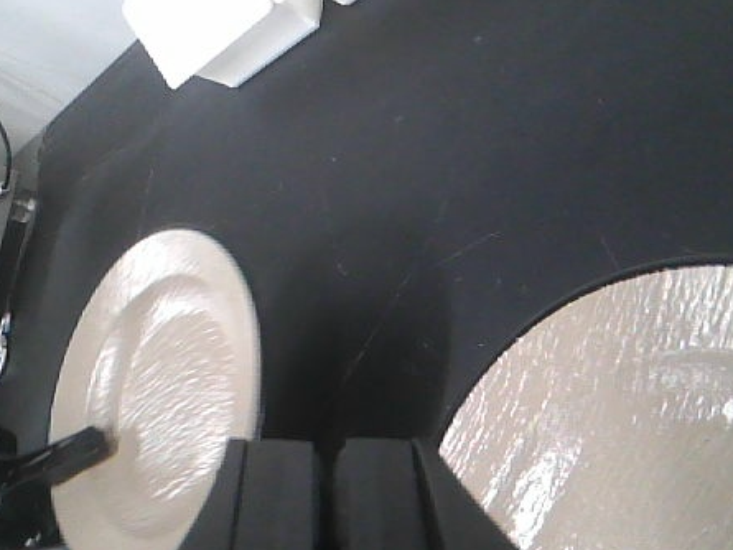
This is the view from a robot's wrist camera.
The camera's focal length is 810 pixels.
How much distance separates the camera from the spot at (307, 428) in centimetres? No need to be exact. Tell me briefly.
Maybe 48 cm.
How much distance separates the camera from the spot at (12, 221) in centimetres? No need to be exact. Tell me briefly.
Maybe 109 cm.
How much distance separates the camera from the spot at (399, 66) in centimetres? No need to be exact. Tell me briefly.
Maybe 54 cm.
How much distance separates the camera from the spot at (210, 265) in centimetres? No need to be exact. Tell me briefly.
Maybe 50 cm.
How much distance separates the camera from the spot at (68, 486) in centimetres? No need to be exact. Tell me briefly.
Maybe 54 cm.
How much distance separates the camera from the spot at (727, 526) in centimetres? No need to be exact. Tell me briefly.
Maybe 26 cm.
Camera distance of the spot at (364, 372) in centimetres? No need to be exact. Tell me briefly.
About 46 cm from the camera.
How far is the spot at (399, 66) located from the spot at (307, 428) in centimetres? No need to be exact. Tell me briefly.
Straight line: 24 cm.
